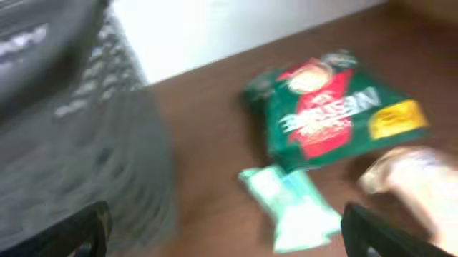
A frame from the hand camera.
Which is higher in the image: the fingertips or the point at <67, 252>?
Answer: The fingertips
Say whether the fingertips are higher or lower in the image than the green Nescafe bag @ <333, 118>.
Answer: Lower
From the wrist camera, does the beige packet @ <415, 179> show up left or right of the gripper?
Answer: right
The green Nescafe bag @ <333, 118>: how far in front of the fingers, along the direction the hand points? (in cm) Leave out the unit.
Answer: 21.8
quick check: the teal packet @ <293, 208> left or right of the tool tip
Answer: right
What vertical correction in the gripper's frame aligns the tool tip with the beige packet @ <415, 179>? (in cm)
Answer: 7.4 down
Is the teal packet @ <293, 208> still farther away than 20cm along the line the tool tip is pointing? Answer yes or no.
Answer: No
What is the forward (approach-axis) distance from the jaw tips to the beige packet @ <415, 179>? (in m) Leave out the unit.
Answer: 0.120
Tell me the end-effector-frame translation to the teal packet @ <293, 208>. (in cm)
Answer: 7.4 right, 12.0 down, 12.8 forward
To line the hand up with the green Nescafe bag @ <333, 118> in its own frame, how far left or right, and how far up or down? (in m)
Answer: 0.141 right, 0.047 down
